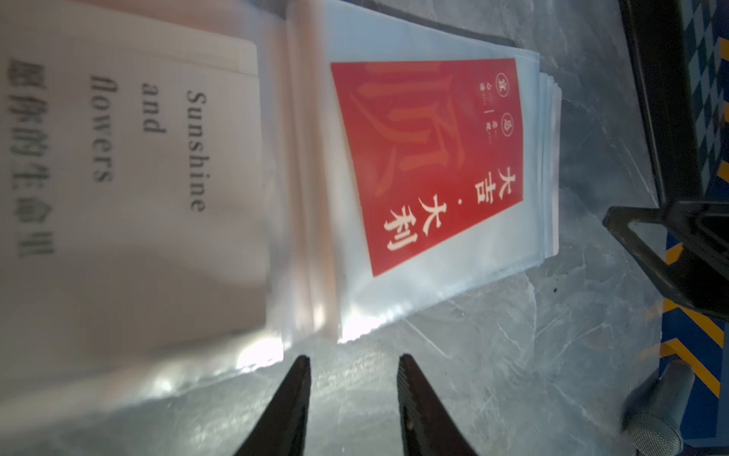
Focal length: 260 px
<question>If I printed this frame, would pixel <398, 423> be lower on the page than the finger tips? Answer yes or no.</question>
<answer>yes</answer>
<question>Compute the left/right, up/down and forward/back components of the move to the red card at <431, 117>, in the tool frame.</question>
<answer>right 0.041 m, up 0.074 m, forward 0.087 m</answer>
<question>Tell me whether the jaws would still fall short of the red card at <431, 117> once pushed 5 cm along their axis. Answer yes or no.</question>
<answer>yes</answer>
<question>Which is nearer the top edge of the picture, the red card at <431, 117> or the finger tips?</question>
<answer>the red card at <431, 117></answer>
